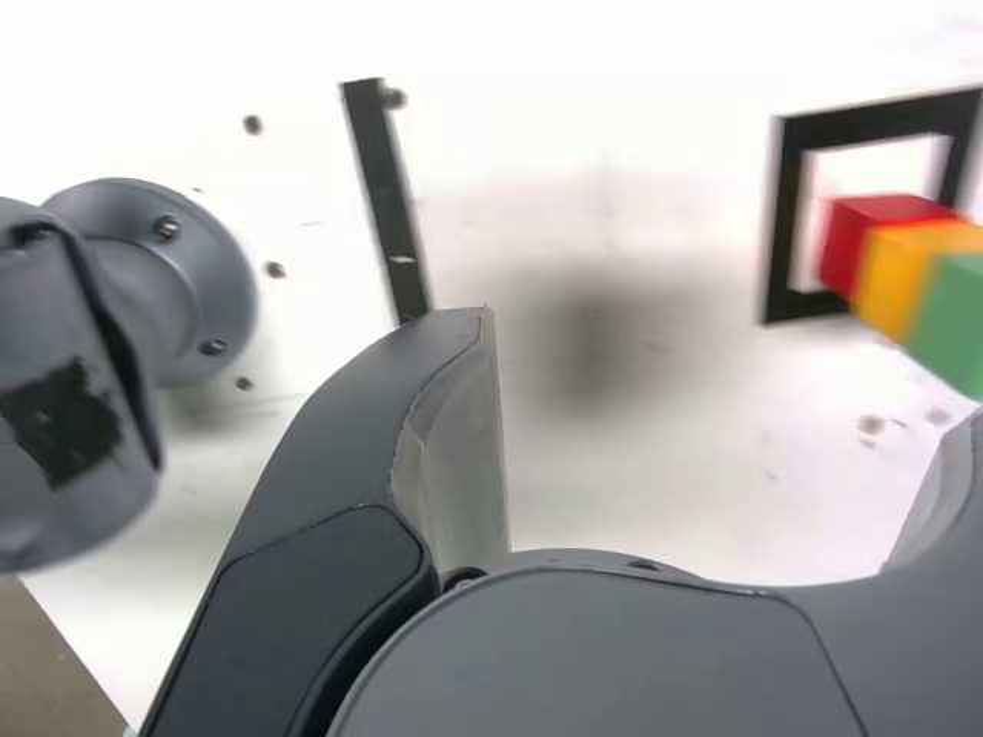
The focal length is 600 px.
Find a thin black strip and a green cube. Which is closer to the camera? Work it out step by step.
Thin black strip: pixel (380, 165), depth ≈ 27.0 cm
Green cube: pixel (946, 333), depth ≈ 22.6 cm
Compare the depths: 22.6 < 27.0
Closer: green cube
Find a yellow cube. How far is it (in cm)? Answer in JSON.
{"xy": [899, 254], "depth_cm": 24.4}
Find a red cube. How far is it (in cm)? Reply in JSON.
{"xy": [851, 214], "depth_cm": 27.4}
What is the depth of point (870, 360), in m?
0.330
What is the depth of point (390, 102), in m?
0.257
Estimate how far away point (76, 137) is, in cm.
25.9
